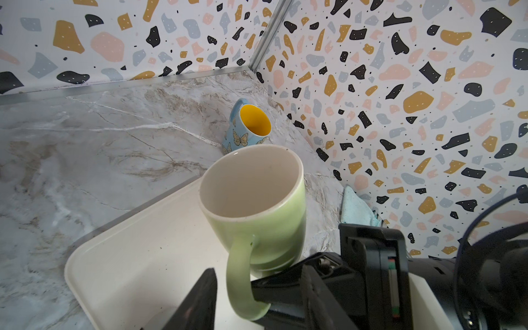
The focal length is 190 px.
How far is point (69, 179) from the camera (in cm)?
29.5
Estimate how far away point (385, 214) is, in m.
0.730
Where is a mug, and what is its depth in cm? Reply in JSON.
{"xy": [246, 138], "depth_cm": 40.4}
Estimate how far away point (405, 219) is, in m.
0.695
